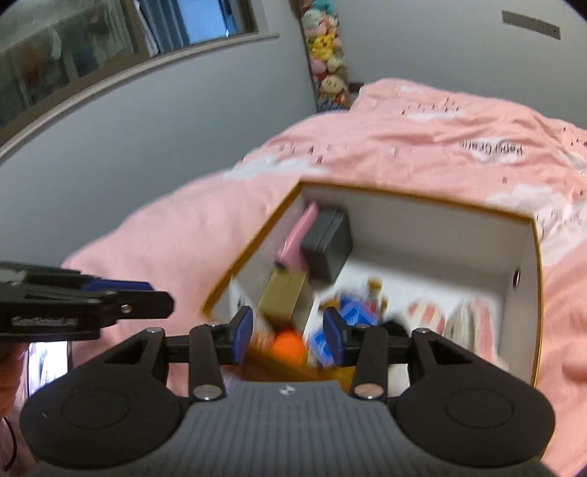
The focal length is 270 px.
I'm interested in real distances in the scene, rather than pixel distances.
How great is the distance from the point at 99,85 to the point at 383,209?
1.205m

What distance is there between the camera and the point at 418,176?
42.1cm

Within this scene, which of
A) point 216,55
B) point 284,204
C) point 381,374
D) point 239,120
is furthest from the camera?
point 239,120

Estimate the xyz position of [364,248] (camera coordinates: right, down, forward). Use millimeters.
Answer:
(109, 2, 386)

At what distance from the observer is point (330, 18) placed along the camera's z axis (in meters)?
1.371

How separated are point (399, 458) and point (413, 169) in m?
0.487

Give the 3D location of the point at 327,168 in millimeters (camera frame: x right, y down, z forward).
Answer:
(73, -145, 488)

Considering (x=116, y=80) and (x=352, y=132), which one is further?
(x=116, y=80)

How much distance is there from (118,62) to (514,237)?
4.768ft

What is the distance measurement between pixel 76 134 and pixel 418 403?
4.155 ft

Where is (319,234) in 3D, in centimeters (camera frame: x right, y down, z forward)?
(3.8, -1.5, 33.2)

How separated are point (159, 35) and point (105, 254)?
6.667 ft

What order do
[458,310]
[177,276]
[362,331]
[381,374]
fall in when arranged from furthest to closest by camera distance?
[177,276] → [458,310] → [362,331] → [381,374]

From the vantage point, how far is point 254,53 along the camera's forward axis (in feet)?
4.412

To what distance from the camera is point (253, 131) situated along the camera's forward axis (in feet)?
5.148

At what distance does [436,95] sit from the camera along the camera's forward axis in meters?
0.787

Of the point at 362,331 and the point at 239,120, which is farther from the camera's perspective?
the point at 239,120

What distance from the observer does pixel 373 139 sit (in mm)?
598

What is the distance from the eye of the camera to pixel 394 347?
0.090m

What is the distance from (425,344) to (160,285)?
0.841 feet

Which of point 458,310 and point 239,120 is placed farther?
point 239,120

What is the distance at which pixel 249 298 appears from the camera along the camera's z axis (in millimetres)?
311

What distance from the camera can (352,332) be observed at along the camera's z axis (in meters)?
0.104
